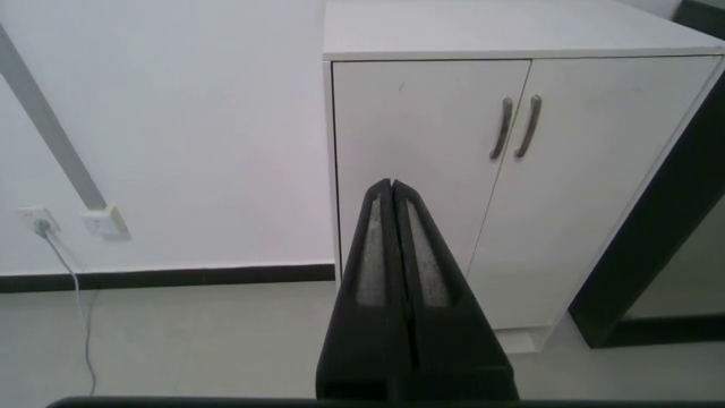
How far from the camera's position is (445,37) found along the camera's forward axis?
38.5cm

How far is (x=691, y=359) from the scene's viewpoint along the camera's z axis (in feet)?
2.728

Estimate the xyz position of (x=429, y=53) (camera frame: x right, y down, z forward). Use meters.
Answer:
(0.066, -0.150, 0.359)

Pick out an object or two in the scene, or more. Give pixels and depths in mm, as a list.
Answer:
- cabinet (499, 170): 468 mm

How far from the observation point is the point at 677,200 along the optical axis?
58.0cm

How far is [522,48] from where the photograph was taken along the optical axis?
1.203ft

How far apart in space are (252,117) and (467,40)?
404 millimetres

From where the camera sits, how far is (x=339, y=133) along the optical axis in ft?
1.331

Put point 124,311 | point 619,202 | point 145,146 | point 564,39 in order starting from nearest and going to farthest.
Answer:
point 564,39
point 619,202
point 145,146
point 124,311

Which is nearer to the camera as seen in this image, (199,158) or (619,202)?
(619,202)

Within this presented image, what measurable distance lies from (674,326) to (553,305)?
36.9 cm

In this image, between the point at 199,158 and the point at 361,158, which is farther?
the point at 199,158

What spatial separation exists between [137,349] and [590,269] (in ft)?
3.049

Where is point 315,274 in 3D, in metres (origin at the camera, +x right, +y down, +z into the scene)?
(-0.115, 0.166, 0.935)

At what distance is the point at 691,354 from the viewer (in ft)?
2.758

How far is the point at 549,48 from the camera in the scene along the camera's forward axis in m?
0.368

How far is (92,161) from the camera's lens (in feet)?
2.265

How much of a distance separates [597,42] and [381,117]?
237mm
